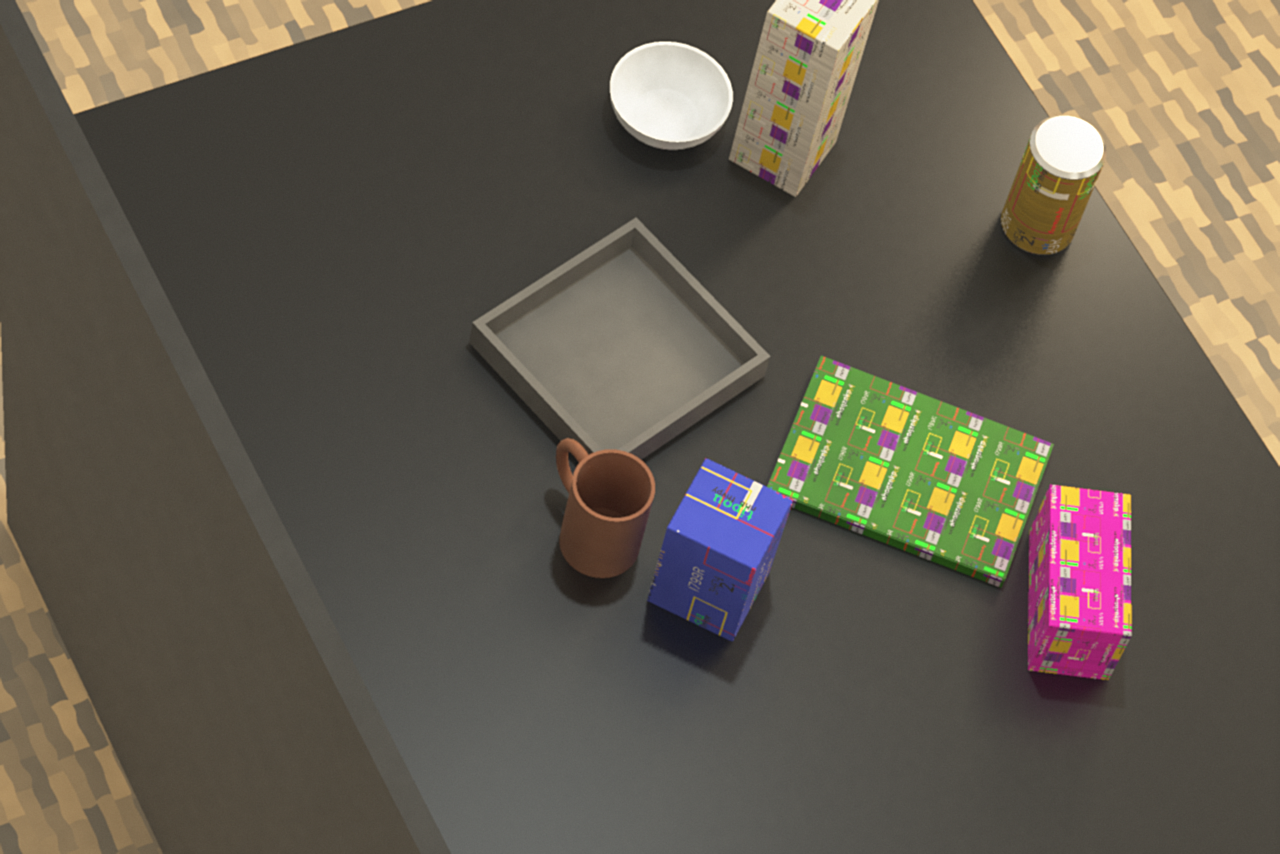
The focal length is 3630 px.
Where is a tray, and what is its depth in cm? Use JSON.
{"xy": [619, 346], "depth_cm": 303.7}
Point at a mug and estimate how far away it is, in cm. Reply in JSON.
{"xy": [603, 509], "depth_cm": 295.1}
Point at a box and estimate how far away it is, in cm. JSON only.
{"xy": [1079, 582], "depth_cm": 288.8}
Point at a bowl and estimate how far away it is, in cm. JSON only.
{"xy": [670, 95], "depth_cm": 317.9}
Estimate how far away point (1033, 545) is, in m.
2.972
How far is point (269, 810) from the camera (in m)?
2.989
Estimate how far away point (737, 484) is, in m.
2.845
